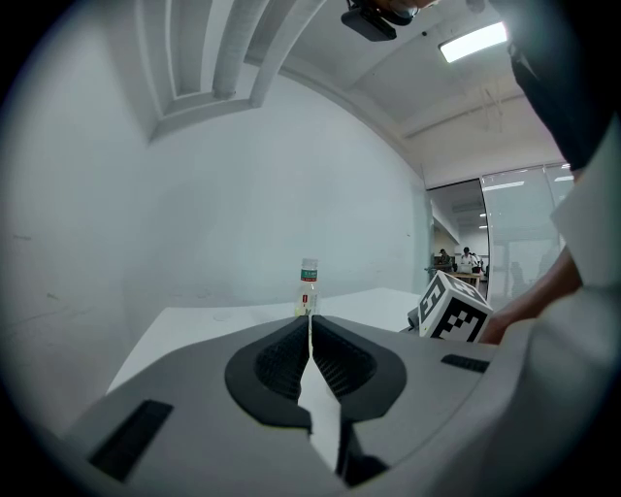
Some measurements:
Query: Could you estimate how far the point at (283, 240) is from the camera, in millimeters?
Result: 764
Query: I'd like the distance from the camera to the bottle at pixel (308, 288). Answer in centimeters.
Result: 34.7
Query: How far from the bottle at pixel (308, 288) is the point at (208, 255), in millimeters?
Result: 508
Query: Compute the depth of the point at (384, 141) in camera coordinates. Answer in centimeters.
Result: 138.0
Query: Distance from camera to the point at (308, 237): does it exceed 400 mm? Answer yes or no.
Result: yes
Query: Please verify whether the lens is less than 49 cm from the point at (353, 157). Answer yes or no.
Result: no
